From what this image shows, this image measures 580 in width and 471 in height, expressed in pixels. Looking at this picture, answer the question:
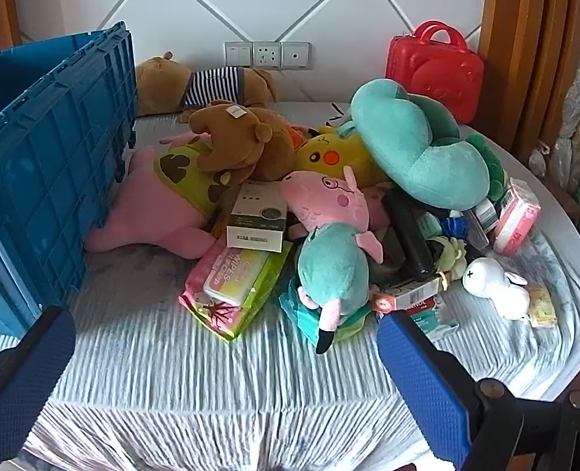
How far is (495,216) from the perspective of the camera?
0.58 m

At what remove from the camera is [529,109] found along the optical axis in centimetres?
109.9

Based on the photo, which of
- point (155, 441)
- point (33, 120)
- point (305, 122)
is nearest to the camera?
point (33, 120)

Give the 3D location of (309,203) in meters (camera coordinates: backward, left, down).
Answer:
(-0.458, -0.024, -0.040)

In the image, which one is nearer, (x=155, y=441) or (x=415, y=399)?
(x=415, y=399)

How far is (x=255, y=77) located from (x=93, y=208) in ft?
2.08

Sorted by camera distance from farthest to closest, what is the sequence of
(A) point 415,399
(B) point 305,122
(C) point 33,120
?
(B) point 305,122 > (C) point 33,120 > (A) point 415,399

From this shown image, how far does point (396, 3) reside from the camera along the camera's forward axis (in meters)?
0.93

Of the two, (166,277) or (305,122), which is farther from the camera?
(305,122)

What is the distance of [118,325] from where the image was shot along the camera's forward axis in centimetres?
44.4

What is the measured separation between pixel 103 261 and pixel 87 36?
18.50 inches

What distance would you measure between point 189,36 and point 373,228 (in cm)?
76.5

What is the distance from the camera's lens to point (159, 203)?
1.662 ft

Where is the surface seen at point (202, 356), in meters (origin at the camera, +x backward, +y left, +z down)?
(-0.430, 0.104, 0.153)

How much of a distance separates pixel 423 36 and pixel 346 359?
0.91 metres

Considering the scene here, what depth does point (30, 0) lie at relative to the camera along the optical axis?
2.274 feet

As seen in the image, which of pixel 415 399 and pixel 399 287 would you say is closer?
pixel 415 399

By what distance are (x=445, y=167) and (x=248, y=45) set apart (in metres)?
0.73

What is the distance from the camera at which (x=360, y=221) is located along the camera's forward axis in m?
0.47

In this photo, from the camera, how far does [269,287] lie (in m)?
0.49

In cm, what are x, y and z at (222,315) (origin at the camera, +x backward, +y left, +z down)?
(-45.8, 8.4, 10.3)

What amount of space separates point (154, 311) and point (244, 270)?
13.6cm

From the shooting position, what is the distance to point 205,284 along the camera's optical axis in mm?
482
